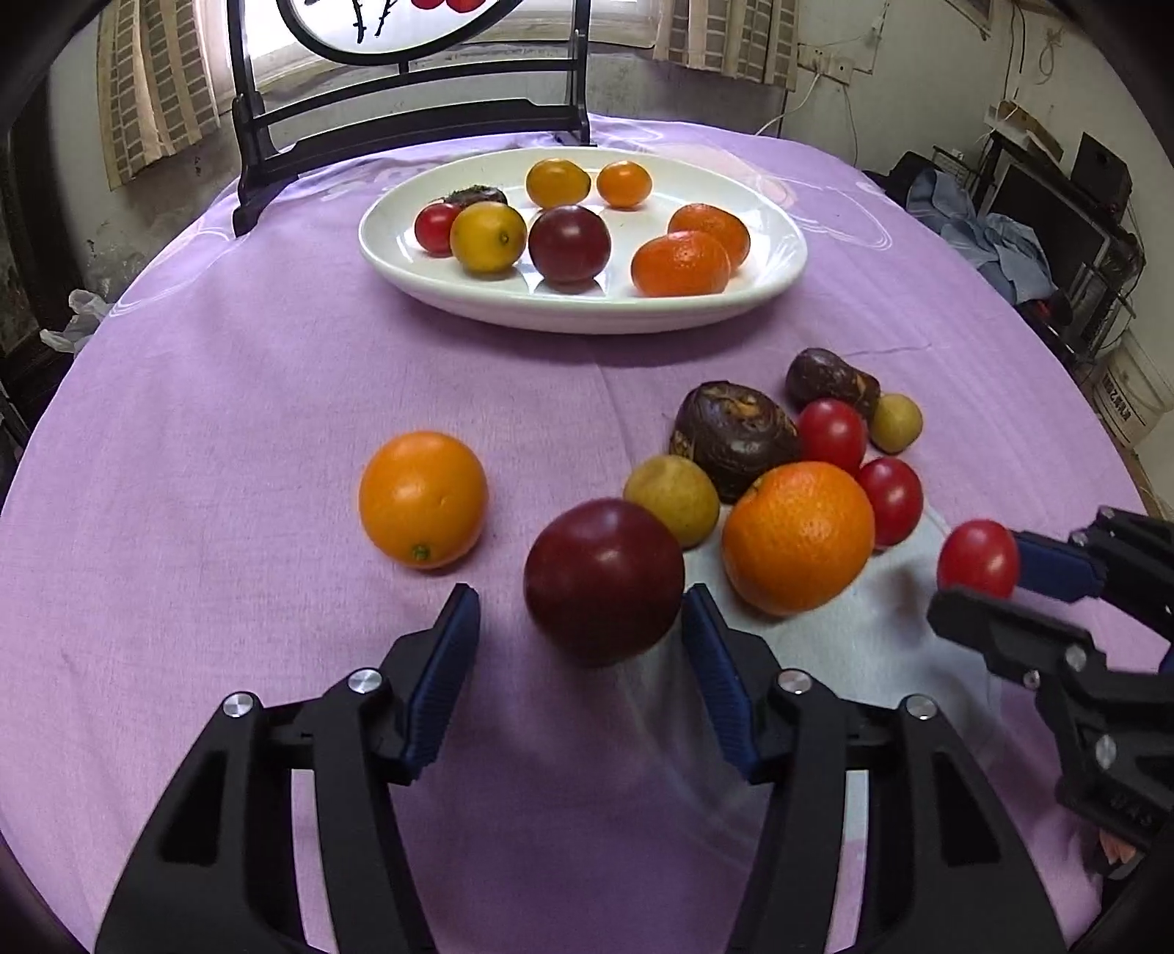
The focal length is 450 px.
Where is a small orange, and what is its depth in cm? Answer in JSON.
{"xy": [422, 500], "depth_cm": 10.8}
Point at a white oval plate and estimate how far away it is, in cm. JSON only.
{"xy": [771, 282], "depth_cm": 16.5}
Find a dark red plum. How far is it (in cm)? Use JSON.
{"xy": [602, 579], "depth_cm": 9.6}
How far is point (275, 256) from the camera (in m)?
0.233
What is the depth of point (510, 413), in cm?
16.2
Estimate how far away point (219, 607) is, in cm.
11.1
